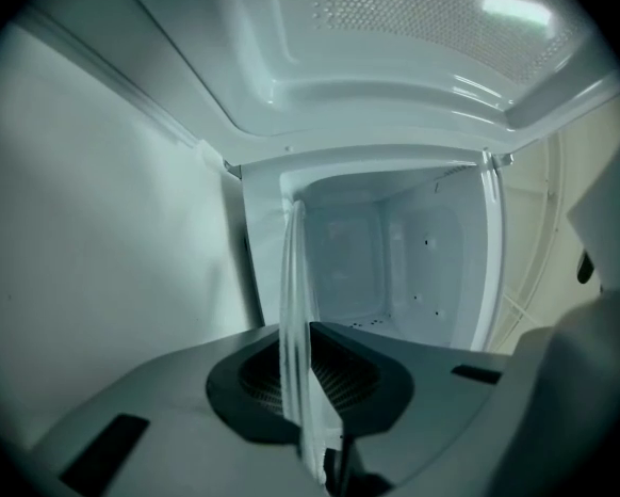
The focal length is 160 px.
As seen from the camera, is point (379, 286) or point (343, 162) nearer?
point (343, 162)

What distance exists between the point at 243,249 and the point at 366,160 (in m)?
0.121

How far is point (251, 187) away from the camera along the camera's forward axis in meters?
0.102

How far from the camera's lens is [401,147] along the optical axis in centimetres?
8.9

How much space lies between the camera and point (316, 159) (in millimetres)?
96

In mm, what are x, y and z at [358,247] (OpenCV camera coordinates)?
(113, -1, 366)

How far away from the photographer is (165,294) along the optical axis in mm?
60

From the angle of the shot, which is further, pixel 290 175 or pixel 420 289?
pixel 420 289

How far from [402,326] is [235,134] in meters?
0.401

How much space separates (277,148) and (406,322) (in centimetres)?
37.2

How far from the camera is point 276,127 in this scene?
0.060 m

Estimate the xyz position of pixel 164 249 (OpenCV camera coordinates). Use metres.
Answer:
(-0.071, 0.001, 0.062)

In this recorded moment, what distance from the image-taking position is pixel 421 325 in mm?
247

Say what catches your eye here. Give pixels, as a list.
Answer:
- turntable plate [294,319]

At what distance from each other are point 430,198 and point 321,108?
197 mm

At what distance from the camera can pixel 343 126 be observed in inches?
2.49

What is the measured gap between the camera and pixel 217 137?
5.8 centimetres

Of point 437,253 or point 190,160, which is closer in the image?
point 190,160
